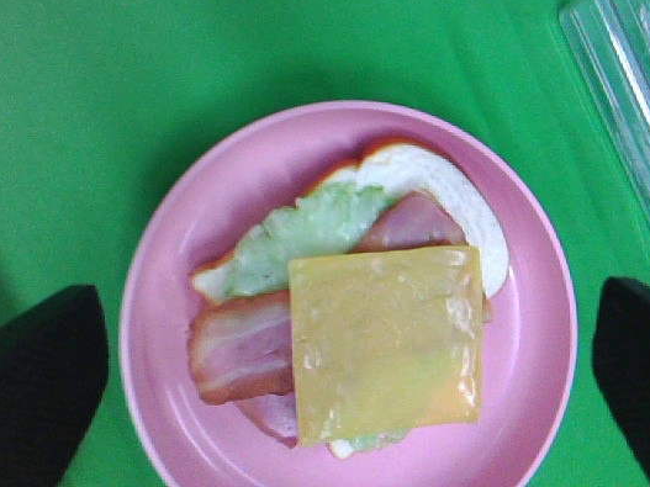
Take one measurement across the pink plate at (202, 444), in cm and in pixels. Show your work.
Real size ≈ 20.6 cm
Edges: (125, 294), (572, 294)
Apparent size = 572 - 125 = 447 px
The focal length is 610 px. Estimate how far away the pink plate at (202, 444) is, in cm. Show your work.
Distance from the camera = focal length · real size / apparent size = 610 · 20.6 / 447 = 28.1 cm
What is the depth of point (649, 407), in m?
0.103
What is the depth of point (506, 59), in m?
0.330
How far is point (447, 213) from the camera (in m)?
0.285
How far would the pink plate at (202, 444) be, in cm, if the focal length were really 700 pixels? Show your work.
Distance from the camera = focal length · real size / apparent size = 700 · 20.6 / 447 = 32.3 cm
